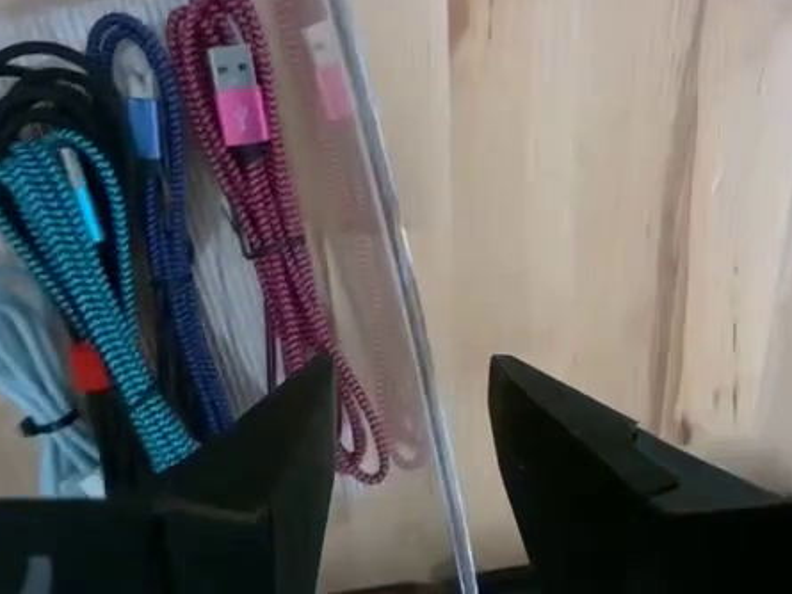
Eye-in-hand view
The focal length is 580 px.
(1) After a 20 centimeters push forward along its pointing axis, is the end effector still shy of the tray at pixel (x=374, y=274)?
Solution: no
